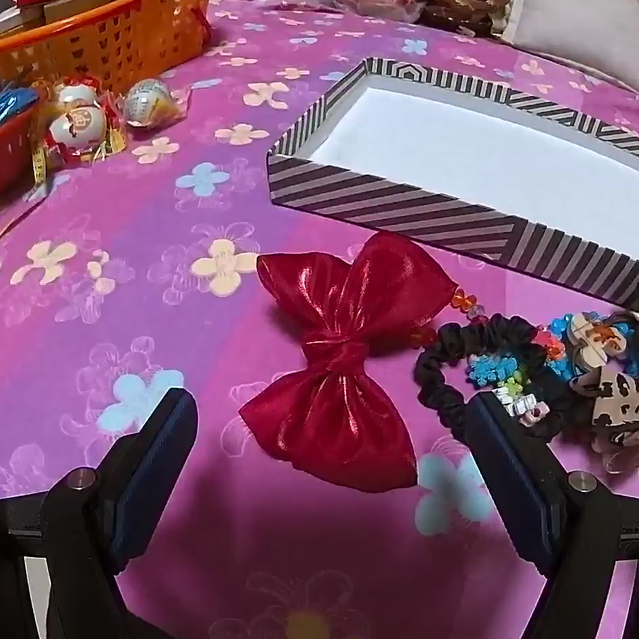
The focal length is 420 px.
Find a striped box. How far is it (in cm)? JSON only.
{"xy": [521, 244], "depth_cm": 21.3}
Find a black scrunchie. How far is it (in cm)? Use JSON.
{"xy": [502, 335], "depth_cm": 17.2}
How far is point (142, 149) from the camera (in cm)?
30.9
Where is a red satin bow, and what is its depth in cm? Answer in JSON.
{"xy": [326, 420], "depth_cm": 15.0}
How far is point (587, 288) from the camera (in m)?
0.21
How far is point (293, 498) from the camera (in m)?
0.14
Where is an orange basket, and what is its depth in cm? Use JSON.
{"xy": [125, 41], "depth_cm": 34.4}
